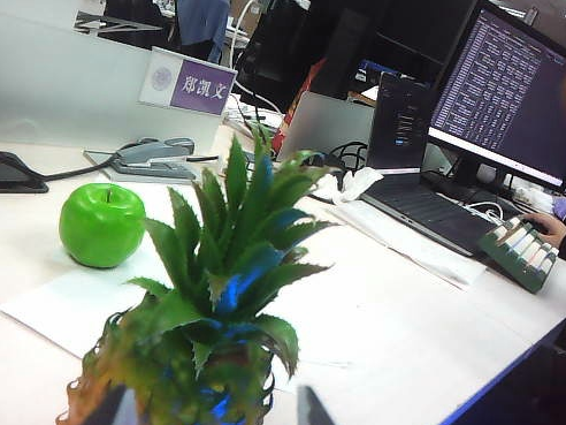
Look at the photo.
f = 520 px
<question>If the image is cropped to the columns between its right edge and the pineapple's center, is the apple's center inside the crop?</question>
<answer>No.</answer>
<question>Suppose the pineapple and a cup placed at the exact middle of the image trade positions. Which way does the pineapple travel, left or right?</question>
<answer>Right.</answer>
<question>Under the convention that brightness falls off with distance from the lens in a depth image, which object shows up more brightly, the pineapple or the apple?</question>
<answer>The pineapple.</answer>
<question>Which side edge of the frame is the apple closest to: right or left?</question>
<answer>Left.</answer>
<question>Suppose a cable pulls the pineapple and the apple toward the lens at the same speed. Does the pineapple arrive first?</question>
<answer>Yes.</answer>
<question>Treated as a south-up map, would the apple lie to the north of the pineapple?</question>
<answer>No.</answer>
